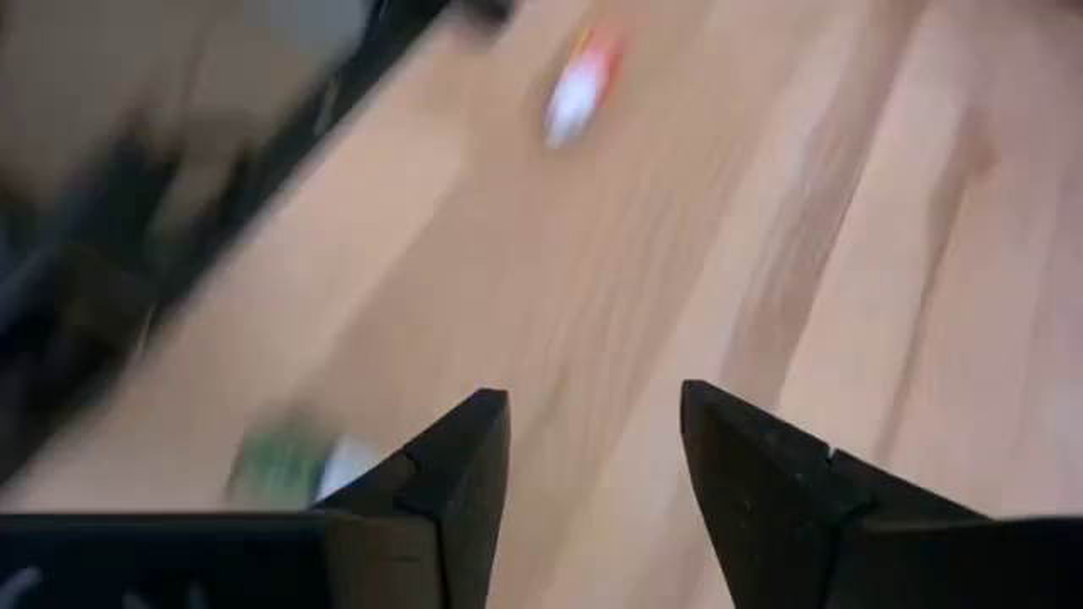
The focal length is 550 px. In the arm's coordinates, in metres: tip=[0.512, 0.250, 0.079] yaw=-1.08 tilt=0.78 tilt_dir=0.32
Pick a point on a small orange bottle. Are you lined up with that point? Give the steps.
Small orange bottle: pixel (579, 85)
Where the gripper would land if lowered straight down: (539, 452)
Gap right in the picture ~ 0.011 m
Gap up in the picture ~ 0.135 m
Picture right, in the arm's axes = (cos(yaw), sin(yaw)) = (cos(-1.08), sin(-1.08)) = (0.471, -0.882)
Picture up, in the arm's axes = (-sin(yaw), cos(yaw)) = (0.882, 0.471)
Move = gap right * picture right + gap up * picture up = 0.011 * (0.471, -0.882) + 0.135 * (0.882, 0.471) = (0.124, 0.054) m
New position = tip + move = (0.512, 0.250) + (0.124, 0.054) = (0.636, 0.304) m
Length of the move = sqrt(0.124**2 + 0.054**2) = 0.135 m
Lined up (within 0.02 m)? 0.135 >= 0.02, so no
